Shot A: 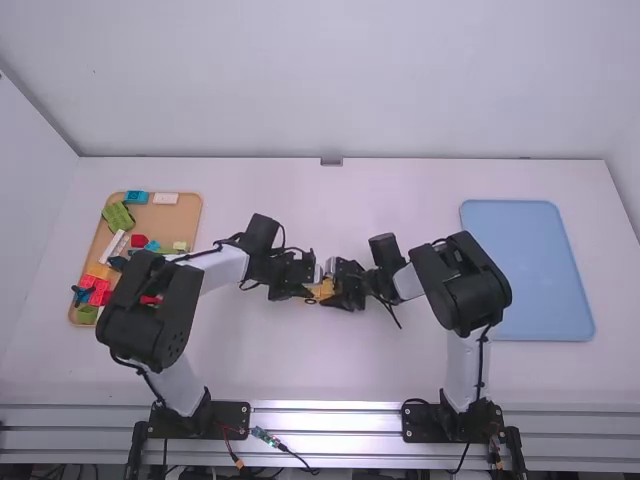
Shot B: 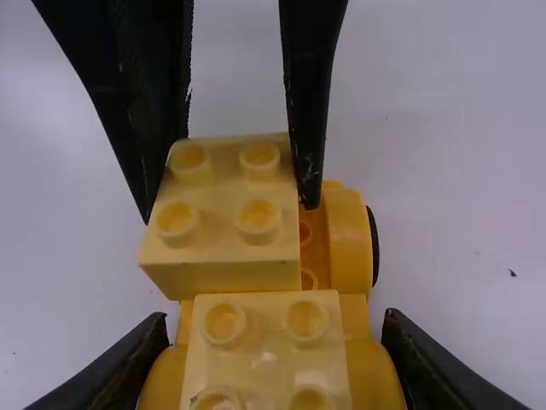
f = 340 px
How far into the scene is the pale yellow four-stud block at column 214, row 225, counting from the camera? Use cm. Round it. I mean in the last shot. About 7 cm.
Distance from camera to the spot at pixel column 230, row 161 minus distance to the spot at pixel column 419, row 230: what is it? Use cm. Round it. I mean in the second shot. About -4 cm.
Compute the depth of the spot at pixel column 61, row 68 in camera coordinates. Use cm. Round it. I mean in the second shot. About 21 cm.
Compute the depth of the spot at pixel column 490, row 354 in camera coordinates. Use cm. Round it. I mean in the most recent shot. About 10 cm.
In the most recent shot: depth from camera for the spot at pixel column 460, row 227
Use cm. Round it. About 12 cm.
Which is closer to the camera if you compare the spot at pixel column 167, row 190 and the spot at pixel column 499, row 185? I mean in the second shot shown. The spot at pixel column 167, row 190.
